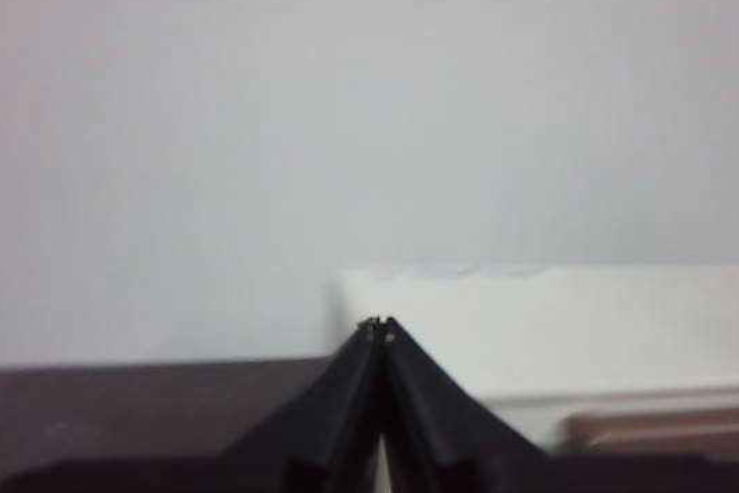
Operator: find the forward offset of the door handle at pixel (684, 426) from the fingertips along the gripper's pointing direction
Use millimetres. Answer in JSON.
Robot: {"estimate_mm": 123}
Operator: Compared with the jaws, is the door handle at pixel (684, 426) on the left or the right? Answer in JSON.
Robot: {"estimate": "right"}
